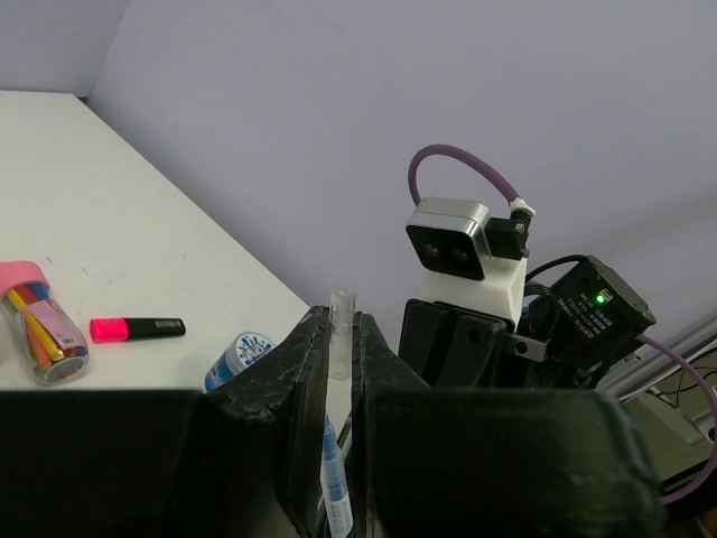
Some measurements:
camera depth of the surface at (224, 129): 73.9 centimetres
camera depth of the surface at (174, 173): 79.2 centimetres
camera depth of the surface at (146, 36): 72.0 centimetres
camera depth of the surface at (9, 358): 39.3 centimetres
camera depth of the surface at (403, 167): 68.1 centimetres
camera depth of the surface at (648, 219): 61.3 centimetres
